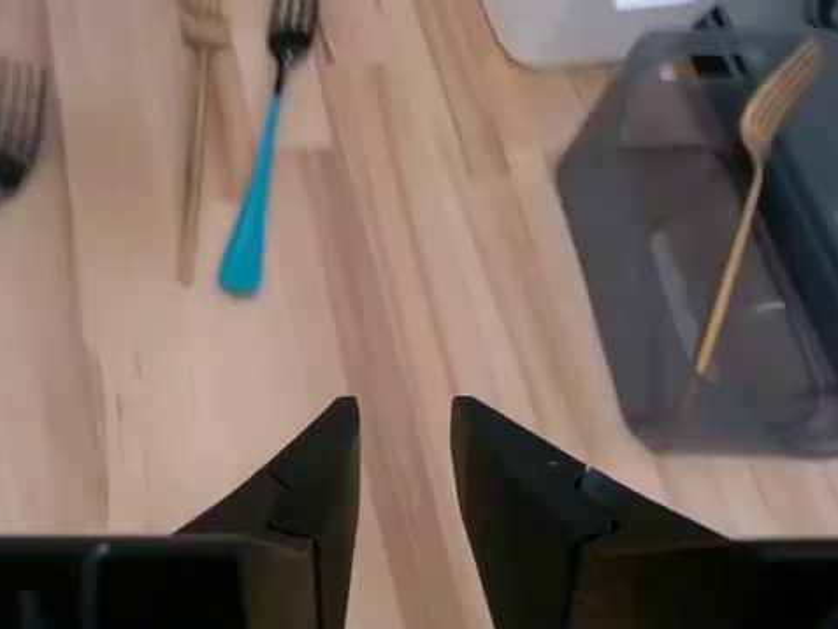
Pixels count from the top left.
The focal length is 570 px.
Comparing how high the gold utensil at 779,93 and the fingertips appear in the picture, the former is higher.
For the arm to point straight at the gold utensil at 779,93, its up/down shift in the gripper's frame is 0.062m up.
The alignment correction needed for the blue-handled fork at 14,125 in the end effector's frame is 0.182m left and 0.047m up.
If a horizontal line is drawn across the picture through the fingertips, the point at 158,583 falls below it.
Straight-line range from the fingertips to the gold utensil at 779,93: 0.311m.
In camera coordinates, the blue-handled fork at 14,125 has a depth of 0.279m.
